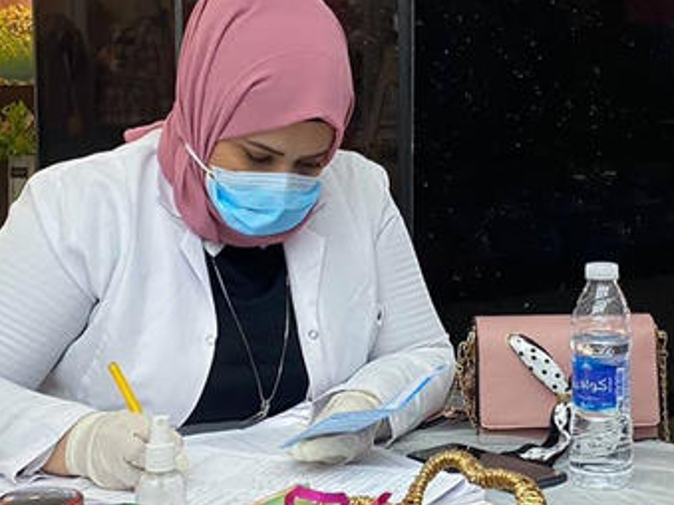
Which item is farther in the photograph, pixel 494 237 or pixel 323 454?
pixel 494 237

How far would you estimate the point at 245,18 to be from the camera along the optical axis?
2.01 metres

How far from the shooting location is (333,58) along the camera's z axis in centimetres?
203

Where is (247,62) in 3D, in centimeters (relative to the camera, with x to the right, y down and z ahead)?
(-12, -26, 200)

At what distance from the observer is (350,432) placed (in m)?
1.84

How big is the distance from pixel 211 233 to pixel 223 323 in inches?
5.1

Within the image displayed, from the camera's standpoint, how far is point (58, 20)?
360 cm

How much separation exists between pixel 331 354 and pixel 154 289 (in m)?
0.28

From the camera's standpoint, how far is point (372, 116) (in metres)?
2.77

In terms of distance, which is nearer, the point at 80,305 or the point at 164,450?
the point at 164,450

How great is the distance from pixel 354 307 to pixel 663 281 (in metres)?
1.10

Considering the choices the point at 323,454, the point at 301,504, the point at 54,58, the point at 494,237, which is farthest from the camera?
the point at 54,58

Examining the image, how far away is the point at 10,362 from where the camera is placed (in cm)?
196

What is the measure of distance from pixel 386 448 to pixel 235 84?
1.79ft

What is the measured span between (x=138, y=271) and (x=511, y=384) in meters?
0.55

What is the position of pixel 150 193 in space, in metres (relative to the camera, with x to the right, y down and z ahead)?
(-0.27, -0.08, 2.08)

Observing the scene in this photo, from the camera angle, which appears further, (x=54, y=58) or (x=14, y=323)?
(x=54, y=58)

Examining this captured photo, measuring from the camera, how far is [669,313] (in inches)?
119

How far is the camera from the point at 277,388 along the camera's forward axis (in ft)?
6.90

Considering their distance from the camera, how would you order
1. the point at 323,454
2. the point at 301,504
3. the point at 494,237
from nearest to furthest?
the point at 301,504 < the point at 323,454 < the point at 494,237

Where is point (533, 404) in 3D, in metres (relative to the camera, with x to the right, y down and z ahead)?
(0.28, 0.22, 2.03)

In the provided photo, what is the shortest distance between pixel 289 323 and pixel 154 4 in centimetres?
135

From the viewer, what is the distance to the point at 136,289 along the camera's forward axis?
6.68 ft
